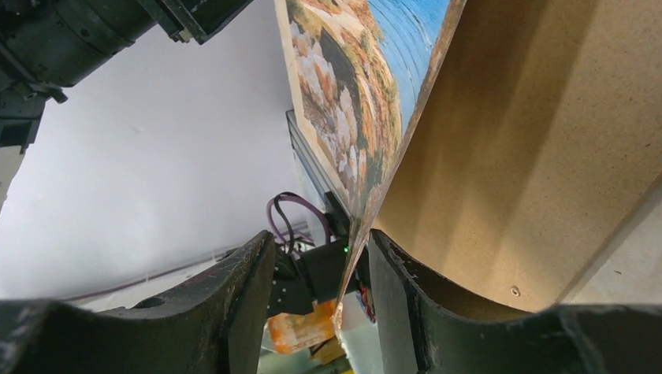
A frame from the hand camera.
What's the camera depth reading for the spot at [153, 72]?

about 48.7 cm

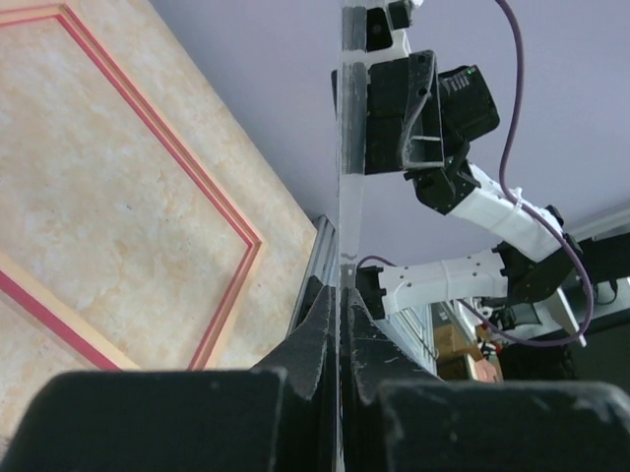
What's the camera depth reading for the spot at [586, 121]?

about 77.8 cm

